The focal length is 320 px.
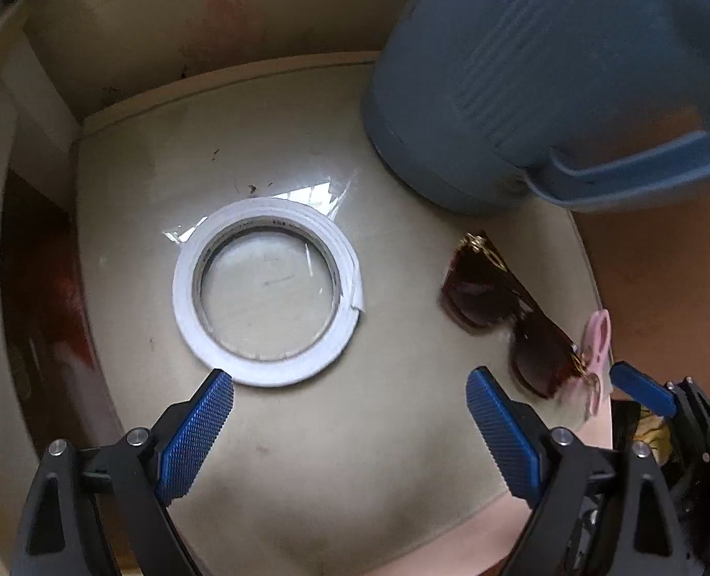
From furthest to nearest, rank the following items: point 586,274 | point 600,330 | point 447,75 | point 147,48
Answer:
1. point 586,274
2. point 600,330
3. point 147,48
4. point 447,75

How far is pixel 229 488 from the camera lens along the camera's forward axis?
0.164m

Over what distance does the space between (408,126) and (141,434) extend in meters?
0.193

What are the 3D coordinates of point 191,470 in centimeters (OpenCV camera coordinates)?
(-4.9, 5.6, 7.6)

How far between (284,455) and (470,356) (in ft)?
0.479

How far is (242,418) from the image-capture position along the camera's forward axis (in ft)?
0.573

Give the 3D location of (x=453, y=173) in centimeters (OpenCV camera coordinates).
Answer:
(5.9, -6.8, 17.5)

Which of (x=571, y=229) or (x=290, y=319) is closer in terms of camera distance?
(x=290, y=319)

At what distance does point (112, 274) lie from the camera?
0.166 metres

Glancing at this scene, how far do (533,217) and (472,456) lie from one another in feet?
0.705

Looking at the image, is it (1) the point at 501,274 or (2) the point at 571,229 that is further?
(2) the point at 571,229

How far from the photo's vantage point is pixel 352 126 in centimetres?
22.5

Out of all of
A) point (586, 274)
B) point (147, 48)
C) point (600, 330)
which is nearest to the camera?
point (147, 48)

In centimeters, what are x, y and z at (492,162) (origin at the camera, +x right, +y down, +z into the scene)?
(7.4, -6.8, 15.1)

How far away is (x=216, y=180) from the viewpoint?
193mm

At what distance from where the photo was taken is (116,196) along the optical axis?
173 millimetres

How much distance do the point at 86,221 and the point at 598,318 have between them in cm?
43.7

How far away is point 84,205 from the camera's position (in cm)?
16.5

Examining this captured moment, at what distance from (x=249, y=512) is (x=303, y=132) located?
0.273 metres

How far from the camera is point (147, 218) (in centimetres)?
17.8

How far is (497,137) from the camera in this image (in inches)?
5.18

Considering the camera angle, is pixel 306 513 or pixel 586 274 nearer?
pixel 306 513

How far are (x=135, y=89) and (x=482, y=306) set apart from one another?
0.345 meters
